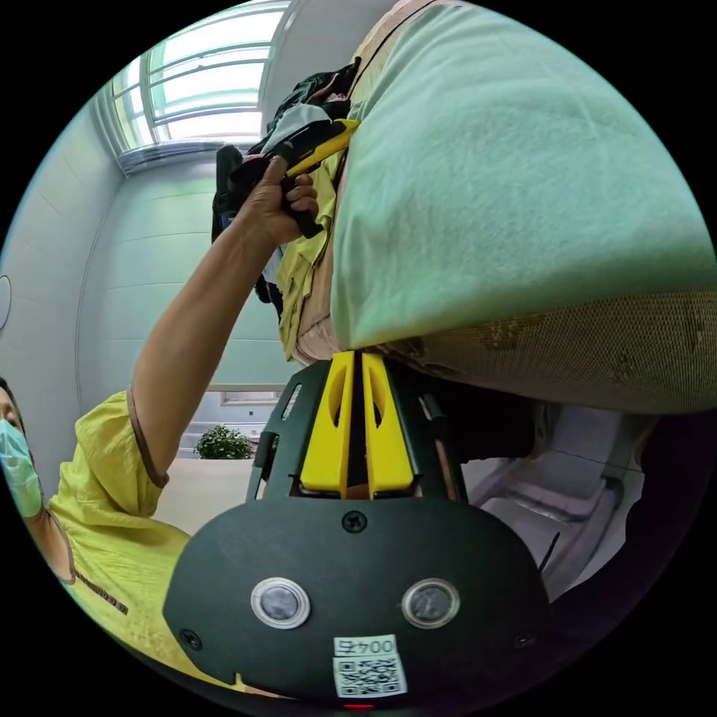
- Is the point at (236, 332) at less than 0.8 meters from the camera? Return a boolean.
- False
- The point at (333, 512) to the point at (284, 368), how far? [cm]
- Around 220.6 centimeters.
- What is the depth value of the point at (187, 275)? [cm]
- Around 166.6 centimeters.
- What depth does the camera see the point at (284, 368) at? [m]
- Around 2.123 meters.
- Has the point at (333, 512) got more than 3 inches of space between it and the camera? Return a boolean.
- False
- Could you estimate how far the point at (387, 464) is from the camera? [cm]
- Around 6.5 centimeters.
